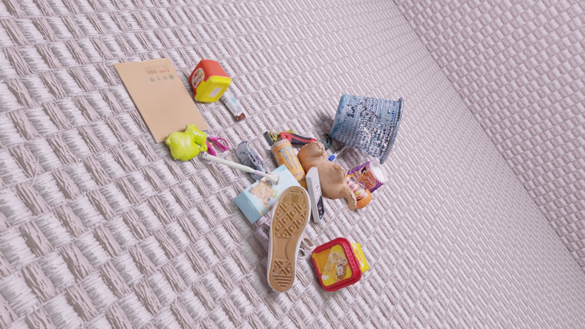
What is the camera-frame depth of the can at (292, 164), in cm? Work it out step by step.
Edges: (281, 140), (305, 188)
True span parallel to the image plane ≈ 14.7 cm
Span in the image = sqrt((305 - 281)^2 + (188 - 140)^2) = 54 px
Focal length ≈ 420 px
Depth = focal length * true span / span in the image = 420 * 14.7 / 54 = 114.3 cm
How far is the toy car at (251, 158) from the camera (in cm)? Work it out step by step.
Edges: (238, 144), (261, 177)
True span parallel to the image plane ≈ 10.1 cm
Span in the image = sqrt((261 - 238)^2 + (177 - 144)^2) = 40 px
Depth = focal length * true span / span in the image = 420 * 10.1 / 40 = 106.0 cm
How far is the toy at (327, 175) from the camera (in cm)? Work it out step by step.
Edges: (305, 144), (354, 210)
True span parallel to the image plane ≈ 22.7 cm
Span in the image = sqrt((354 - 305)^2 + (210 - 144)^2) = 82 px
Depth = focal length * true span / span in the image = 420 * 22.7 / 82 = 116.3 cm
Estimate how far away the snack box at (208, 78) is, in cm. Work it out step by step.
Edges: (210, 59), (210, 102)
True span parallel to the image plane ≈ 10.9 cm
Span in the image = 102 - 59 = 43 px
Depth = focal length * true span / span in the image = 420 * 10.9 / 43 = 106.5 cm
